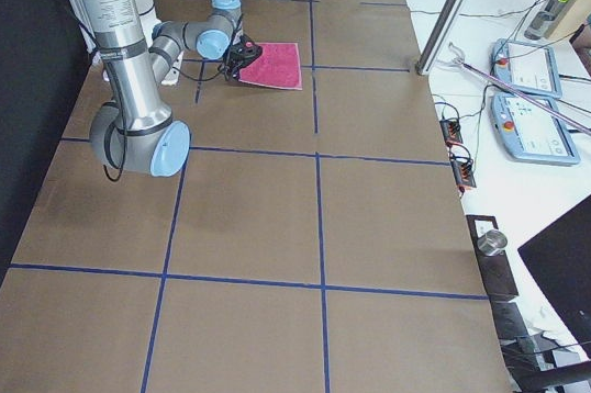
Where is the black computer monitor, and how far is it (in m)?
(561, 255), 0.877 m
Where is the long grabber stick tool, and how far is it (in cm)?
(461, 59), 162.6 cm
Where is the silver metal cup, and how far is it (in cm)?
(493, 242), 108.6 cm
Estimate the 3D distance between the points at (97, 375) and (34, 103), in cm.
82.4
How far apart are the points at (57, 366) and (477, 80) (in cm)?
166.7
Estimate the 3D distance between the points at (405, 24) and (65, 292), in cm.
152.0
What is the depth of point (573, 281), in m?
0.86
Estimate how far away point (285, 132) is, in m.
1.29
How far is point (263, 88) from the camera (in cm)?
140.0
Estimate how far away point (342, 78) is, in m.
1.44
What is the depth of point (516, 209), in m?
1.25
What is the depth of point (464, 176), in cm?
127.4
